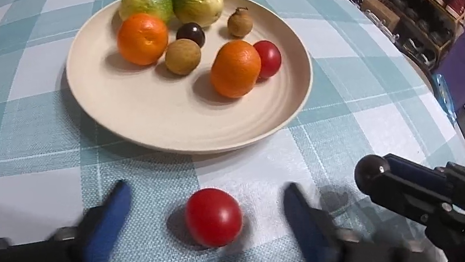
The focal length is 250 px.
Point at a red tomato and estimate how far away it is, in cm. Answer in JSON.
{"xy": [213, 216], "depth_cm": 10.6}
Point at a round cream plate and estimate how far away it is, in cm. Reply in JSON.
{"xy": [155, 109], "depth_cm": 16.6}
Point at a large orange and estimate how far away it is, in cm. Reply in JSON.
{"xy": [142, 38], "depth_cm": 16.5}
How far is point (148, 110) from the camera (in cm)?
16.5
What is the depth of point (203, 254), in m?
0.118
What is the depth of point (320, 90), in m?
0.201
